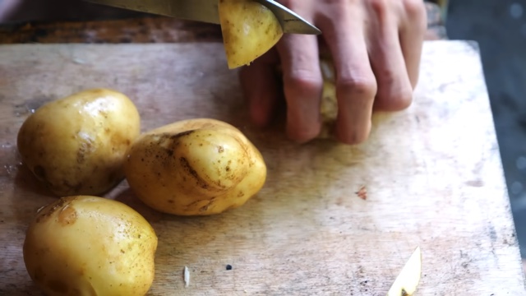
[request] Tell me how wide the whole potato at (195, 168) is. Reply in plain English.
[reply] Looks like 5.0 centimetres.
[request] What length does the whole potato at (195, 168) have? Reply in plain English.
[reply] That's around 7.4 centimetres.
